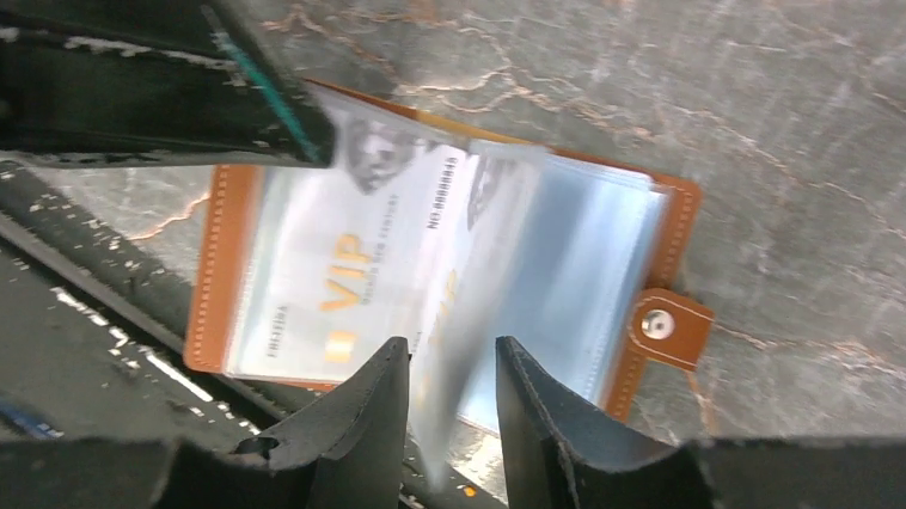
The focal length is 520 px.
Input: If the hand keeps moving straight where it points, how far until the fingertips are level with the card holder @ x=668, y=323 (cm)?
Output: 1.6
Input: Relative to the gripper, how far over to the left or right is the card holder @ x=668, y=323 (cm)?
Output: 7.0 right
